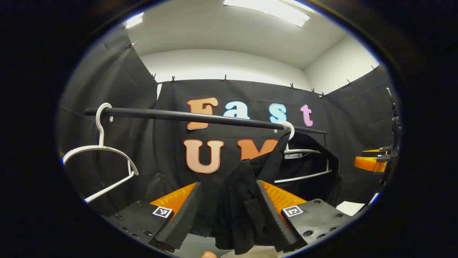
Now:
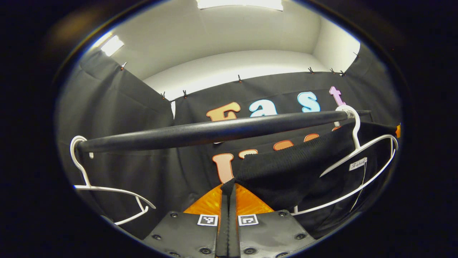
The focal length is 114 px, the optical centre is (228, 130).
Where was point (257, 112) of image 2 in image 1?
[231, 110]
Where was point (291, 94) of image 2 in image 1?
[265, 102]
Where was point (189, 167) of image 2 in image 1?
[161, 147]
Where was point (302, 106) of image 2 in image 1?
[271, 115]
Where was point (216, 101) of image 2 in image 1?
[199, 93]
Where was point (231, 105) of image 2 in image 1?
[211, 99]
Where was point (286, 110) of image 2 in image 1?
[257, 115]
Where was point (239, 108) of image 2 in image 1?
[217, 103]
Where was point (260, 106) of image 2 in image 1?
[235, 107]
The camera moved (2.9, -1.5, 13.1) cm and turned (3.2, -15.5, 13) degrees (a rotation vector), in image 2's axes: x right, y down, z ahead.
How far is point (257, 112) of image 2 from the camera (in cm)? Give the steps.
Match in image 1: (231, 110)
Lens distortion: small
With the camera's turn undone = (231, 110) rotated by (-3.2, 15.5, -13) degrees = (258, 112)
Shift in x = 258 - 257 = 1 px, too small to triangulate
Estimated depth ≈ 81.8 cm
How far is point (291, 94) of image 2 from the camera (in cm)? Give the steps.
Match in image 1: (265, 102)
Lens distortion: too large to triangulate
Estimated depth ≈ 82.0 cm
